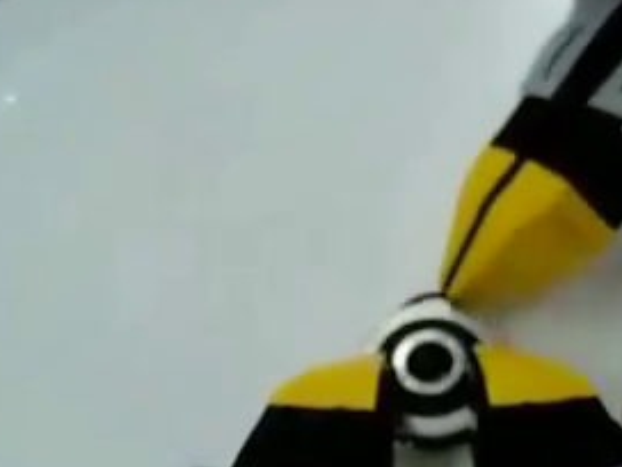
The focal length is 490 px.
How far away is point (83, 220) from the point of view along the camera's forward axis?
23.6cm

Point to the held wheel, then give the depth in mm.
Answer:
(428, 355), 131 mm

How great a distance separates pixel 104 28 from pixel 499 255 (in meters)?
0.45

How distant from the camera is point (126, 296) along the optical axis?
0.20 metres

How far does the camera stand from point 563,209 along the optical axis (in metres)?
0.11

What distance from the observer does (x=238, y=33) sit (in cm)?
33.4

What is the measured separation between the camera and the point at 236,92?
279 mm

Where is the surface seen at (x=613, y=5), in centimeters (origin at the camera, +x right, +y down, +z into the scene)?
(9.9, -7.3, 12.4)

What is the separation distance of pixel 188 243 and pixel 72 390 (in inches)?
3.26

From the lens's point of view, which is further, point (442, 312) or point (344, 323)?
point (344, 323)

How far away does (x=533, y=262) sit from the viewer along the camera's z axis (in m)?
0.12

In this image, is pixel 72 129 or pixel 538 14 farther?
pixel 72 129

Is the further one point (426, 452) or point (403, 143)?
point (403, 143)

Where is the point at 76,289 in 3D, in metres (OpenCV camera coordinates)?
(-0.109, 0.030, 0.207)

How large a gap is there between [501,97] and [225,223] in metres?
0.15

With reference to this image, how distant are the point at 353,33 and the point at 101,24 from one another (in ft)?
0.98

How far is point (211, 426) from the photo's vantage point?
153 mm

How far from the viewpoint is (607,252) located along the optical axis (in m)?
0.15
